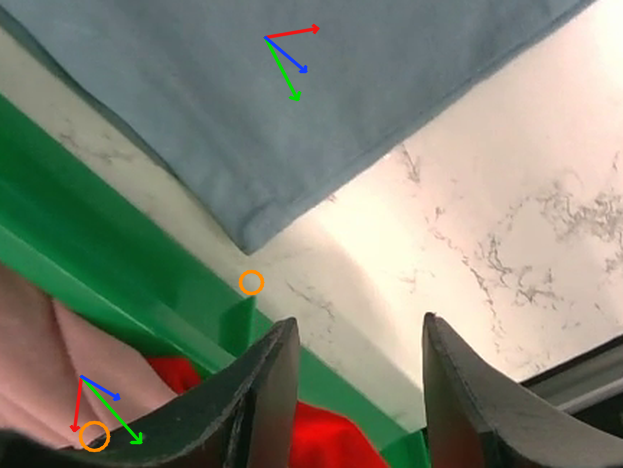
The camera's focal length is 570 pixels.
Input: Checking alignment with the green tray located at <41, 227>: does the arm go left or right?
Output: left
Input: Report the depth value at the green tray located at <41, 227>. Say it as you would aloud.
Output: fourteen centimetres
